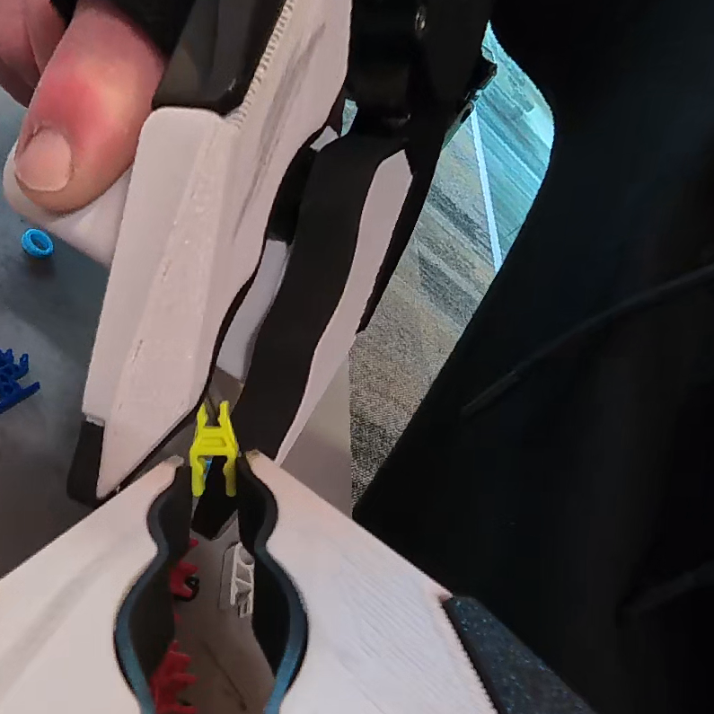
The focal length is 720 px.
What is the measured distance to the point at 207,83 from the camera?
4.79 inches

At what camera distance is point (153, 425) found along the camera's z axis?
0.12 m

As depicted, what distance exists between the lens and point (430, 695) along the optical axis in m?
0.08

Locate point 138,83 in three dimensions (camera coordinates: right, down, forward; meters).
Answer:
(-0.038, -0.044, 0.132)

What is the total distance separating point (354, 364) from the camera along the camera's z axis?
1.84m

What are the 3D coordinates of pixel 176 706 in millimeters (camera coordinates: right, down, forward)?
(-42, 83, 153)

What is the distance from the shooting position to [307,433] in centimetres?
28.6

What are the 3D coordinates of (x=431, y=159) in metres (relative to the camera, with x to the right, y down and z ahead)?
(0.016, -0.045, 0.207)

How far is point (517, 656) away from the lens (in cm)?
8.5

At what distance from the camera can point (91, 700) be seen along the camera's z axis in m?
0.07

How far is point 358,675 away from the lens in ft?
0.26

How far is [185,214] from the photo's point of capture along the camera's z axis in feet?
0.39
